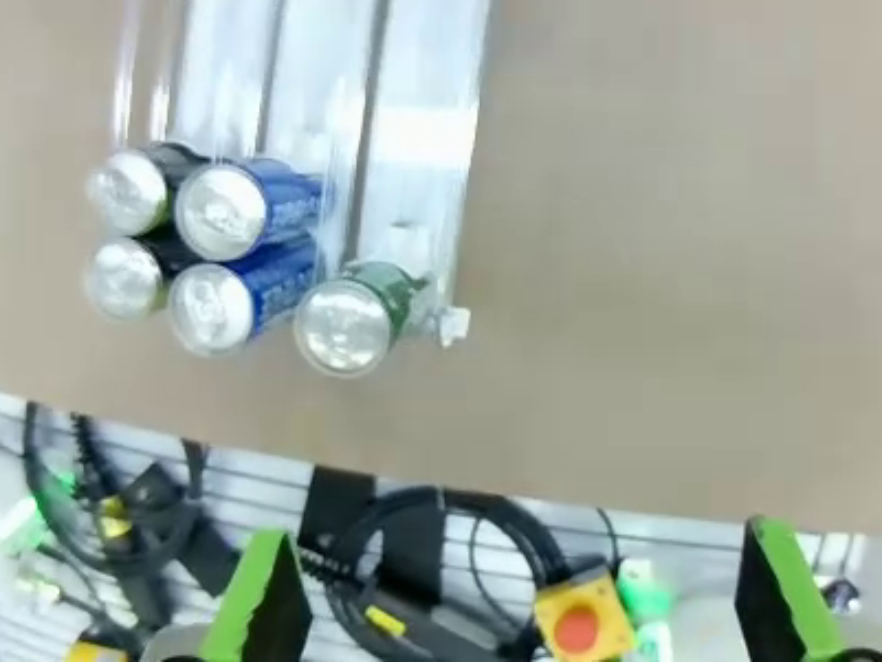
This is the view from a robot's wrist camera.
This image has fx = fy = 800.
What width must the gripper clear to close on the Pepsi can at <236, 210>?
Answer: Best guess: 46 mm.
